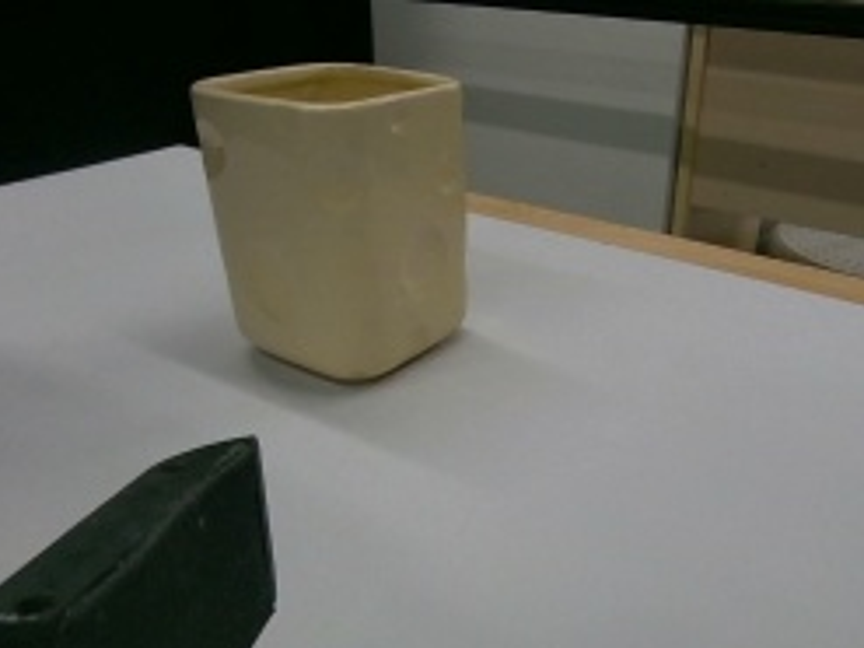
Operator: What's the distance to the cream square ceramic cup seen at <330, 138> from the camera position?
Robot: 25.3 centimetres
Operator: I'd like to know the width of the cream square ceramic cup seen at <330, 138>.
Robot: 9.5 centimetres
